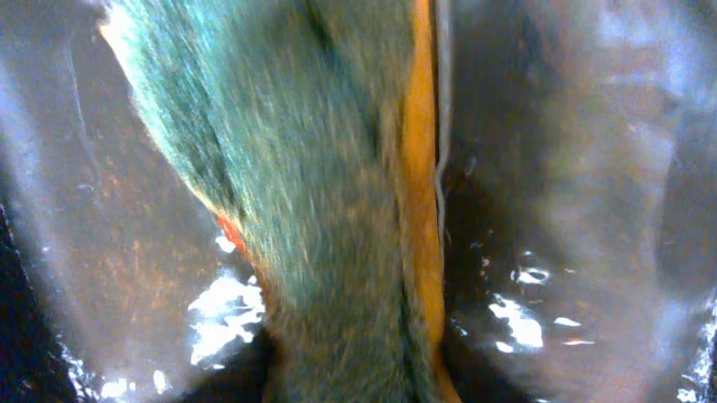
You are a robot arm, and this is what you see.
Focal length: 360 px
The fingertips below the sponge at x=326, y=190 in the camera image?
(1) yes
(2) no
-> 1
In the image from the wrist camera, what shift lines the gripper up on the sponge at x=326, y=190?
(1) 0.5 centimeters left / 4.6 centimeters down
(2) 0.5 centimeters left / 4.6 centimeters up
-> 2
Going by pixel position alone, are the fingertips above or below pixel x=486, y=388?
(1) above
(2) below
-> 1
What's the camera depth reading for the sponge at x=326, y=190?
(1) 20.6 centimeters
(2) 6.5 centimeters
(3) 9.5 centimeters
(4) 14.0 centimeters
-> 2
